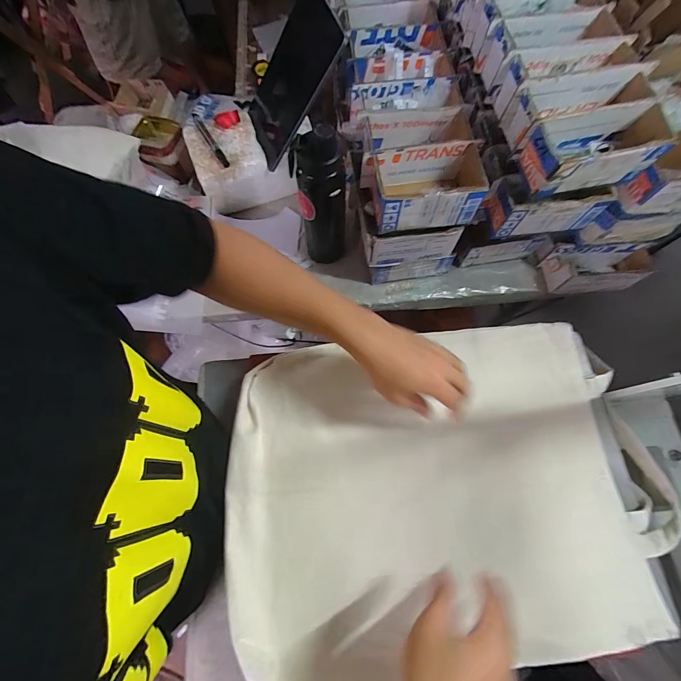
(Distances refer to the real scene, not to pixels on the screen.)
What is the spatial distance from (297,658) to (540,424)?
1.343ft

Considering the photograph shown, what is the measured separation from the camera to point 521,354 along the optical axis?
0.49 meters

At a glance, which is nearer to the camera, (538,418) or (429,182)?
(538,418)

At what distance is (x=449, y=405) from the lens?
38.2 centimetres

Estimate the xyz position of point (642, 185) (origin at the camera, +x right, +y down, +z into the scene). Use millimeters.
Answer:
(448, -230, 494)

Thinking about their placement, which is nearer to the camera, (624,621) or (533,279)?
(624,621)

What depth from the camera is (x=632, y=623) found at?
0.38m

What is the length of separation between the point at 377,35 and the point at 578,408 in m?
0.69

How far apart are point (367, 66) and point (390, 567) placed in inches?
29.77

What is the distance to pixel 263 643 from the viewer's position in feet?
1.17

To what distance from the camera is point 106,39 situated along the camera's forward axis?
3.890 ft

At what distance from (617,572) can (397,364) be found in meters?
0.36

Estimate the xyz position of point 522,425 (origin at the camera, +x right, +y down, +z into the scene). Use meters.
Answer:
(0.250, 0.117, 0.457)

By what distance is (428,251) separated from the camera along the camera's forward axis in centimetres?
58.4

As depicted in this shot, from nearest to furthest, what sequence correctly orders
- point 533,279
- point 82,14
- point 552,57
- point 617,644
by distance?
1. point 617,644
2. point 552,57
3. point 533,279
4. point 82,14

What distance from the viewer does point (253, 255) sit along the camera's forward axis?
0.35 m

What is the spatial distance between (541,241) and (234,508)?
27.13 inches

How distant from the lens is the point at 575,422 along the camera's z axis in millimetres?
456

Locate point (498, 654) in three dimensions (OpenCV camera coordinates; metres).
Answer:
(0.130, 0.257, 0.273)

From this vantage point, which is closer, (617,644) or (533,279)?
(617,644)

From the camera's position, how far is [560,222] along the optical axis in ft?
1.67

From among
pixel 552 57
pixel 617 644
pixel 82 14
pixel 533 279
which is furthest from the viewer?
pixel 82 14

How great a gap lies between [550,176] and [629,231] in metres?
0.28
